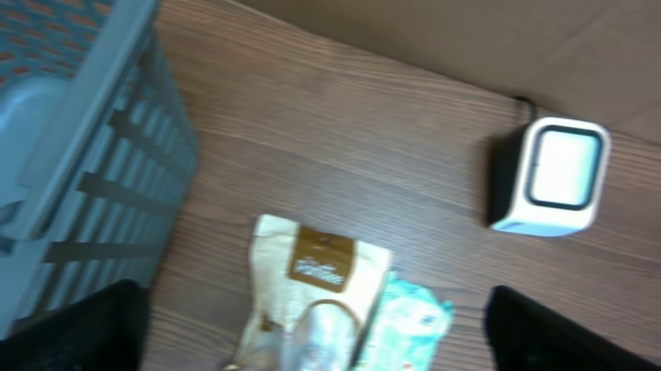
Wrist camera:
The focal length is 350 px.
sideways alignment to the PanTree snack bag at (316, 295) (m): 0.002 right
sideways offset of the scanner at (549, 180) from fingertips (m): 0.242 right
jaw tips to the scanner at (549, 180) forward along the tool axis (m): 0.252
